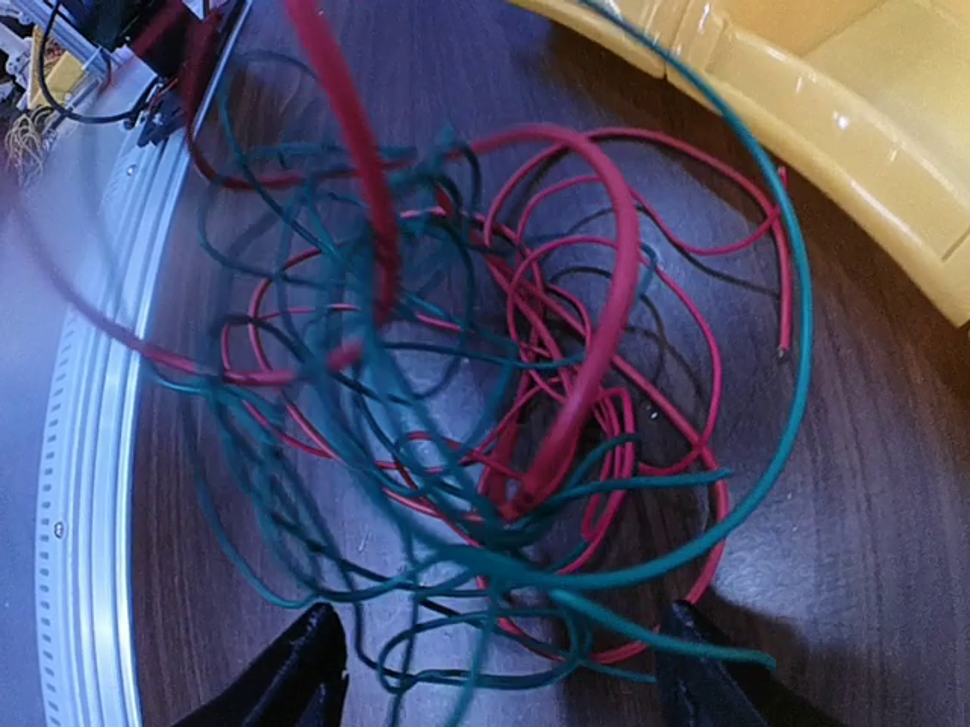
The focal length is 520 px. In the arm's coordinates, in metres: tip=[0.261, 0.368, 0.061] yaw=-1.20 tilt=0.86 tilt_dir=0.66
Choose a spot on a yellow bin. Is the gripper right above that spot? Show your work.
Yellow bin: at (857, 112)
Going straight down, the gripper lands at: (553, 613)
Offset right in the picture ≈ 0.104 m
Offset up in the picture ≈ 0.113 m
Picture right, in the arm's axes = (cos(yaw), sin(yaw)) = (cos(-1.20), sin(-1.20)) = (0.362, -0.932)
Picture up, in the arm's axes = (-sin(yaw), cos(yaw)) = (0.932, 0.362)
Move = offset right · picture right + offset up · picture up = 0.104 · (0.362, -0.932) + 0.113 · (0.932, 0.362) = (0.143, -0.056) m
Goal = tip + move = (0.261, 0.368) + (0.143, -0.056) = (0.404, 0.312) m
Length of the move = √(0.143² + (-0.056)²) = 0.154 m
Lined up (within 0.02 m)? 0.154 ≥ 0.02, so no
